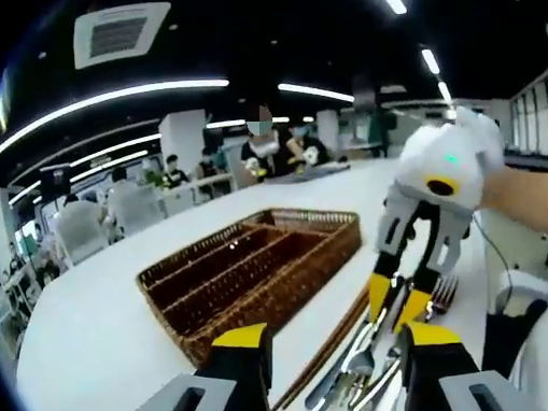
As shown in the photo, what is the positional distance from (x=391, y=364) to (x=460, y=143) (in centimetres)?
18.8

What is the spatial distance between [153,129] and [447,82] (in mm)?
5791

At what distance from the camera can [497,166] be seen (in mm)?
108

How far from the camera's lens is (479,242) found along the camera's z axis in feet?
0.86

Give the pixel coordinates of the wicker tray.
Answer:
(248,279)

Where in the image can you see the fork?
[357, 359]

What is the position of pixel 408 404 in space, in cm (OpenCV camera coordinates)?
(4.6, 7.5, 5.0)

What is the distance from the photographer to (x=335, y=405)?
4.66 inches

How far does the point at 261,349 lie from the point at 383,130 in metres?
1.92

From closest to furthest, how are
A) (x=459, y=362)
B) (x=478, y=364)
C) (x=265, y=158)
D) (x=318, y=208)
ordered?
(x=459, y=362) → (x=478, y=364) → (x=318, y=208) → (x=265, y=158)

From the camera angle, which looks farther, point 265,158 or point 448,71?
point 448,71

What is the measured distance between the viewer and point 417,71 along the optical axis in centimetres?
316.5

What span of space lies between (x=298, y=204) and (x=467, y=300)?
1.903 feet

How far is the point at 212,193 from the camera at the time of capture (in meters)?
3.36

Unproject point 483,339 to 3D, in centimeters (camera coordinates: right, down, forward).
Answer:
(18.5, 12.1, 11.3)

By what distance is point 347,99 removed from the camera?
4189 millimetres

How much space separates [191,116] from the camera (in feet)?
12.27

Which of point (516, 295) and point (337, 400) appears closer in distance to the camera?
point (337, 400)

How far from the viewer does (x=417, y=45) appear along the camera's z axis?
97.52 inches
